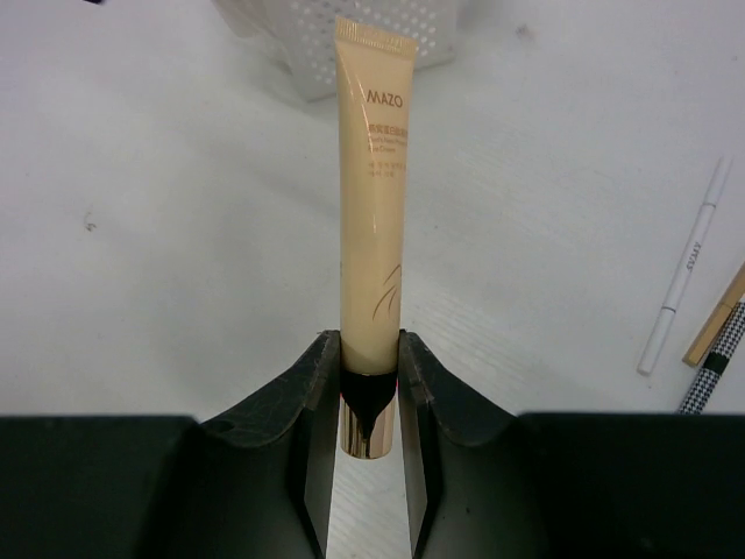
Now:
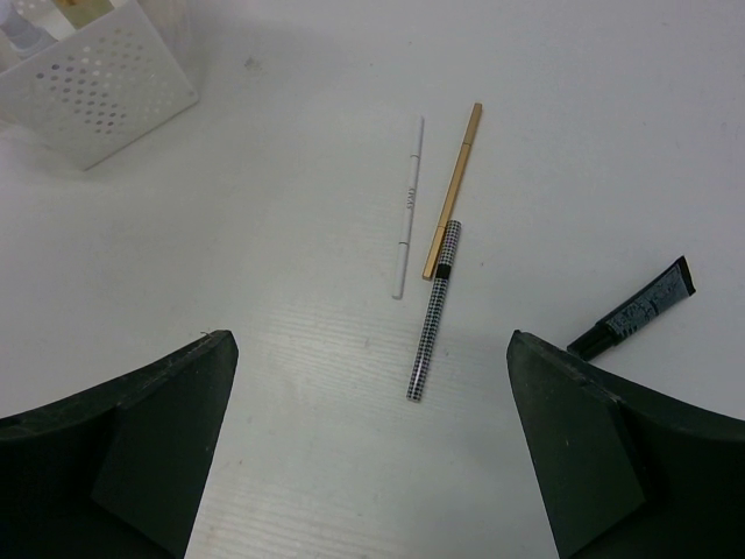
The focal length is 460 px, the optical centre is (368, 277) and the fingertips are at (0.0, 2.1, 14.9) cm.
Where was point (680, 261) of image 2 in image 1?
out of view
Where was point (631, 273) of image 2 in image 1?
out of view
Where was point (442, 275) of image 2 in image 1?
[716, 368]
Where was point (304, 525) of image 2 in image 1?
out of view
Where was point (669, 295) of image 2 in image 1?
out of view
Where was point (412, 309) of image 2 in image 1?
[660, 394]
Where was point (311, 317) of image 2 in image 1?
[529, 357]
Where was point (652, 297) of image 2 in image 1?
out of view
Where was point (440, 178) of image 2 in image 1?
[737, 243]
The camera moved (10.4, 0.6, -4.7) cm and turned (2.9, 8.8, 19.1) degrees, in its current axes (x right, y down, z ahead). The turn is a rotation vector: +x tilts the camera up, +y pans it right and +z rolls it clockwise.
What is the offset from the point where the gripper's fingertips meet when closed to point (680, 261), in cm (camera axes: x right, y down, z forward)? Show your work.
In image 1: out of view, so can't triangulate
Depth ≈ 29.1 cm
Right of the camera ≈ 20.0 cm
Down from the camera ≈ -1.0 cm
Offset = (right, down, depth) - fingertips = (20.0, -1.0, 29.1) - (0.0, 2.1, 14.9) = (20.0, -3.1, 14.2) cm
Between the fingers? no
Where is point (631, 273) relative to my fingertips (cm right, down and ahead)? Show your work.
In image 1: out of view, so can't triangulate
Depth ≈ 30.7 cm
Right of the camera ≈ 17.8 cm
Down from the camera ≈ -0.3 cm
Offset = (right, down, depth) - fingertips = (17.8, -0.3, 30.7) - (0.0, 2.1, 14.9) = (17.8, -2.4, 15.8) cm
Between the fingers? no
